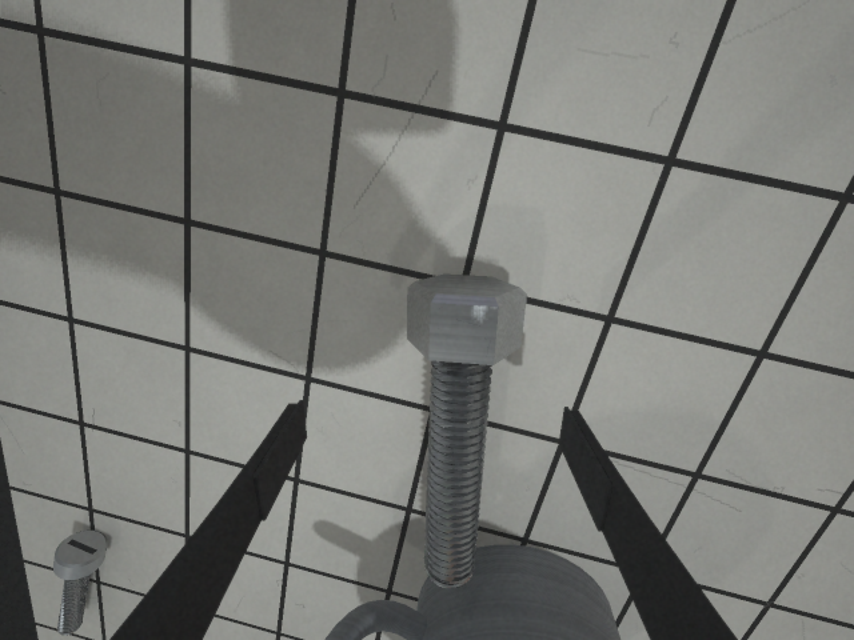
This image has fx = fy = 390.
Question: Measure the sideways offset of the bolt at <459, 404> from the jaws.
Answer: 8mm to the right

Question: Measure the sideways offset of the bolt at <75, 571> from the jaws.
Answer: 163mm to the left

Question: Measure the sideways offset of pixel <59, 212> from the jaws.
Answer: 138mm to the left

Question: Measure the sideways offset of pixel <481, 467> from the jaws.
Answer: 16mm to the right

